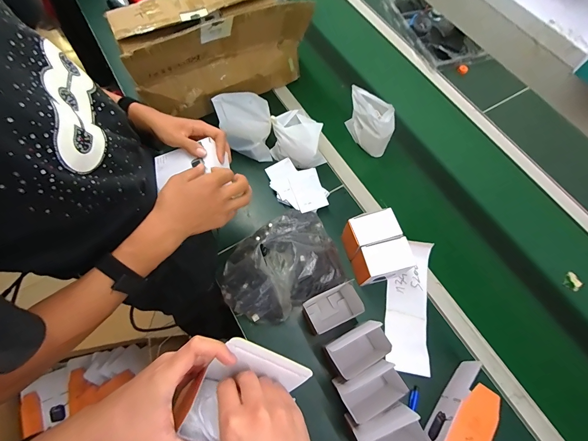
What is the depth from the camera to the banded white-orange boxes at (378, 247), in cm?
66.4
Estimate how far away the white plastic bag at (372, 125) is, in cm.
80.0
